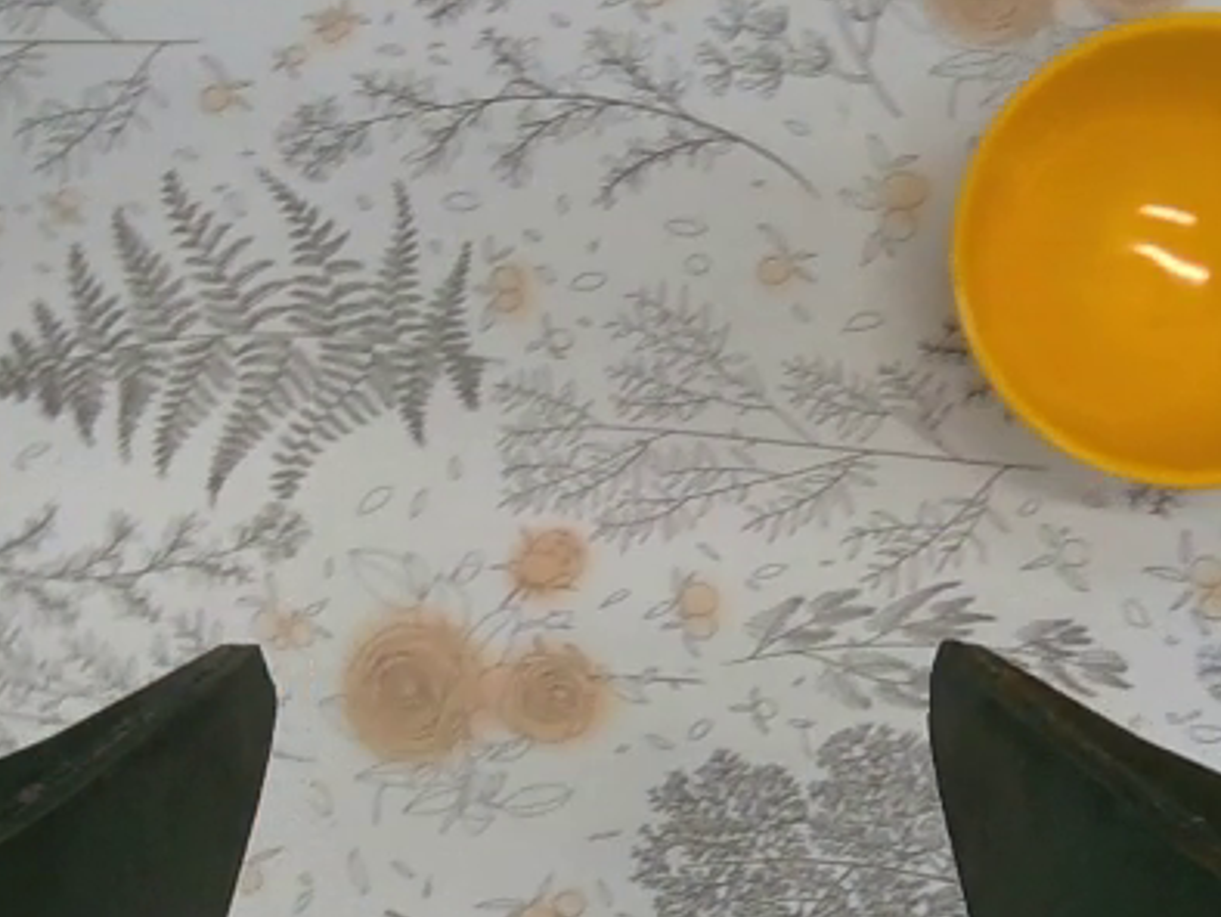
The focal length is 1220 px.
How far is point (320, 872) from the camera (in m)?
0.36
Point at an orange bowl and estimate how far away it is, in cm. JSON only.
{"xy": [1197, 230], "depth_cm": 31.8}
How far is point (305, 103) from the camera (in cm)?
36.4
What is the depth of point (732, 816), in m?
0.35
